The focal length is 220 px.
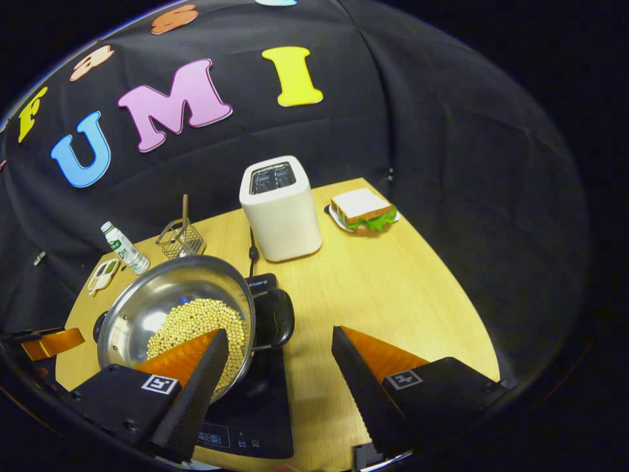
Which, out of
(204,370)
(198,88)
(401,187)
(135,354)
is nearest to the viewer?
(204,370)

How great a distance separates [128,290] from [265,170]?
399 millimetres

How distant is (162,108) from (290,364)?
867mm

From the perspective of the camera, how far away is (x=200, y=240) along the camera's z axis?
0.503 metres

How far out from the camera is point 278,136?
66.8 cm

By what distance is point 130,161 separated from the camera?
1.666ft

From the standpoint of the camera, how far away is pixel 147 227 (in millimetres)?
696

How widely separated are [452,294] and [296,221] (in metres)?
0.307

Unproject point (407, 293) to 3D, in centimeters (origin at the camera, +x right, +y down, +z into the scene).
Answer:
(15.4, 10.2, 31.0)

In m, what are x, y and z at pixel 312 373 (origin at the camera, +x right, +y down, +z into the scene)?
(0.008, 0.210, 0.231)

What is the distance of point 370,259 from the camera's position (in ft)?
1.257

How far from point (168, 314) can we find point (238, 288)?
167mm

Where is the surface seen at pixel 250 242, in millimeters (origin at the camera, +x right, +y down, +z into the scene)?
(-156, 19, 501)

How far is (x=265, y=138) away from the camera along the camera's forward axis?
66.0 cm

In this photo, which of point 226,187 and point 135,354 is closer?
point 135,354

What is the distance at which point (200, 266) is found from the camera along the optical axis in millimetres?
275

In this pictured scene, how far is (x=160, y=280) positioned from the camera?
0.275 m

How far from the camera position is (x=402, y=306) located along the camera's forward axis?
294 millimetres

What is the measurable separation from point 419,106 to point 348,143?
36.3 centimetres

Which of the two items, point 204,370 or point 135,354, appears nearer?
point 204,370

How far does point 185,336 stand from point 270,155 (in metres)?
0.688

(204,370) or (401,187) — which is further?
(401,187)

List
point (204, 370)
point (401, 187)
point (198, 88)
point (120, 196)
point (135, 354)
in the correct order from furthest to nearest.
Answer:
point (401, 187) → point (120, 196) → point (198, 88) → point (135, 354) → point (204, 370)
